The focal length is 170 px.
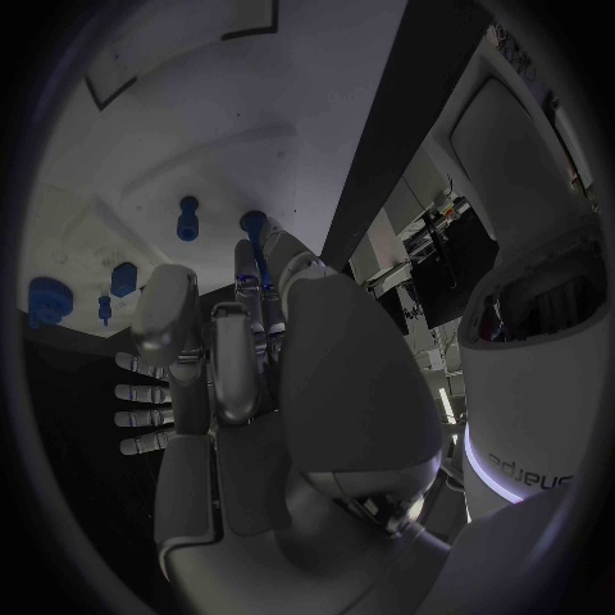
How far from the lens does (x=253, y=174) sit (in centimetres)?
9.4

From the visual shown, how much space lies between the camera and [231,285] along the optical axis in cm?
22.2

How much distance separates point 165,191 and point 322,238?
173 mm

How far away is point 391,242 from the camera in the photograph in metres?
1.405

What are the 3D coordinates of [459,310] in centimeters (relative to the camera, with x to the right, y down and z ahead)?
(90.3, 1.8, 75.9)

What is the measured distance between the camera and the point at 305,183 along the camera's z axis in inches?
4.87

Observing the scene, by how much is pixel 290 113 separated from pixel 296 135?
1.2 cm

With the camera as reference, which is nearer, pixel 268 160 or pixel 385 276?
pixel 268 160

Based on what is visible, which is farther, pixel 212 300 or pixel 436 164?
pixel 436 164

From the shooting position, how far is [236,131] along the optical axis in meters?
0.069

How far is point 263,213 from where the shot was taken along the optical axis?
0.126 metres

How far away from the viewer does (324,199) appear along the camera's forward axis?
14.7cm

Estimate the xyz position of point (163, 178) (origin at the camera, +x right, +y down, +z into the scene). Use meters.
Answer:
(-0.077, -0.057, 0.067)

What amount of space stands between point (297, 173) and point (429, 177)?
1.022 metres

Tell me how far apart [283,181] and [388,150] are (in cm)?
9.5

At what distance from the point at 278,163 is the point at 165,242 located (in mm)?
97

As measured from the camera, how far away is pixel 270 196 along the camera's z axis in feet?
0.378

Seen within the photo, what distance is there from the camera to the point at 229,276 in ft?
0.644

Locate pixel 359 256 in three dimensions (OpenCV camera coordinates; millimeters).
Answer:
(484, -342, 1418)

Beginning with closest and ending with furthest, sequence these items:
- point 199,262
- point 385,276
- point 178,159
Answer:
point 178,159, point 199,262, point 385,276

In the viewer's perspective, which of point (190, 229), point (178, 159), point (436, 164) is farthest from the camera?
point (436, 164)

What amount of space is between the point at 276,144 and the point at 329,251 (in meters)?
0.185
